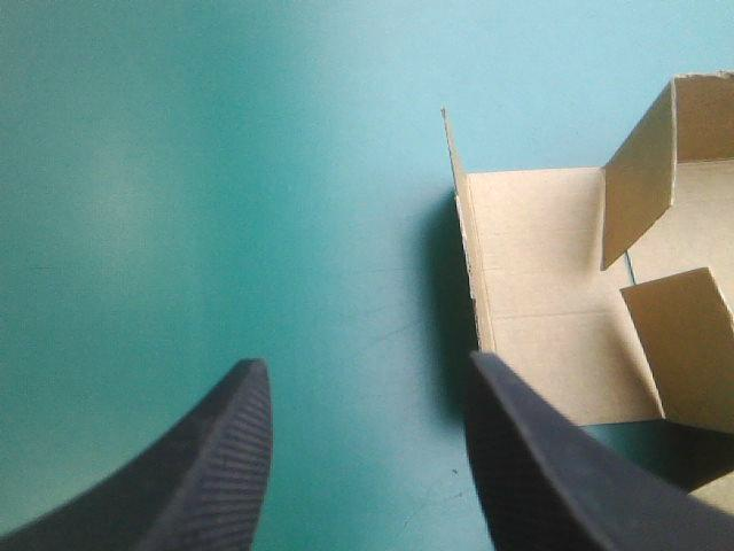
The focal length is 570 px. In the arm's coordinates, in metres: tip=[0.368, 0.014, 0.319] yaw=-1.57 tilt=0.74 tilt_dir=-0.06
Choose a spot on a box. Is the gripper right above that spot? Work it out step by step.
Box: pixel (549, 288)
Where the gripper would land: (349, 446)
Gap right in the image ≈ 0.137 m
Gap up in the image ≈ 0.097 m
Image right, in the arm's axes = (cos(yaw), sin(yaw)) = (cos(-1.57), sin(-1.57)) = (0.001, -1.000)
Image up, in the arm's axes = (-sin(yaw), cos(yaw)) = (1.000, 0.001)
Move = gap right × image right + gap up × image up = 0.137 × (0.001, -1.000) + 0.097 × (1.000, 0.001) = (0.097, -0.137) m
Target = tip + move = (0.368, 0.014) + (0.097, -0.137) = (0.465, -0.123) m
Length of the move = √(0.097² + (-0.137)²) = 0.168 m
Lined up (within 0.02 m)? 0.168 ≥ 0.02, so no
